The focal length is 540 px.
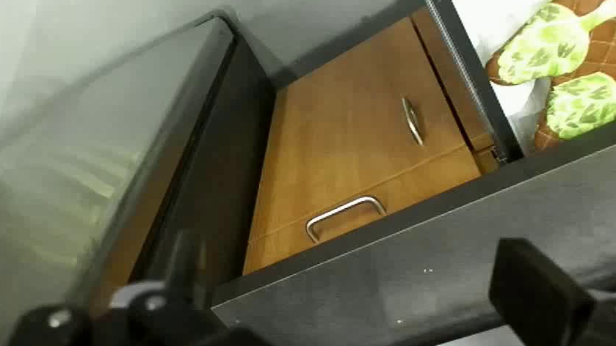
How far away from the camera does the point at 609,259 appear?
594 millimetres

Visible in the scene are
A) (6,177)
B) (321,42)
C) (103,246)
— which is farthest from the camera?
(321,42)

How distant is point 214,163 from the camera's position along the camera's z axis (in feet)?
2.859

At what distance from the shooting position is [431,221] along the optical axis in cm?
58.0

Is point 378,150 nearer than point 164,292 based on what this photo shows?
No

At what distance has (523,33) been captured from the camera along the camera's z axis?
1.809 ft

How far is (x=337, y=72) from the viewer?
1202 millimetres

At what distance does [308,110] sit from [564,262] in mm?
634

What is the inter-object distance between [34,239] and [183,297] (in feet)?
1.969

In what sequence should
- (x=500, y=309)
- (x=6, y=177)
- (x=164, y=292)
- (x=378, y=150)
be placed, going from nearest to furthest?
1. (x=164, y=292)
2. (x=500, y=309)
3. (x=378, y=150)
4. (x=6, y=177)

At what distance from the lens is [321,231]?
2.288ft

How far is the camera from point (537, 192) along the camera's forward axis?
0.556 metres

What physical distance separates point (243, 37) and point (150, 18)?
0.238 metres

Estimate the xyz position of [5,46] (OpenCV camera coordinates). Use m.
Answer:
(-0.801, -0.337, 1.372)

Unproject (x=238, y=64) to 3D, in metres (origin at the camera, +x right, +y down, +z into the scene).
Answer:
(-0.158, -0.245, 1.221)

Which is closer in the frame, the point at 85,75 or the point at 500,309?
the point at 500,309

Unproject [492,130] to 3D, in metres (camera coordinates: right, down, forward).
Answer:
(0.198, -0.046, 0.610)

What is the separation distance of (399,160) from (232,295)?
30.0 centimetres

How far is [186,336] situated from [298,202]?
29.16 inches

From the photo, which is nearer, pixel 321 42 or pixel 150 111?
pixel 150 111

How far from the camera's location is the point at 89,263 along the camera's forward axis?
517 mm

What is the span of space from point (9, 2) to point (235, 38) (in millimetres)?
588

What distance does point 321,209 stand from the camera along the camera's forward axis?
0.786 meters
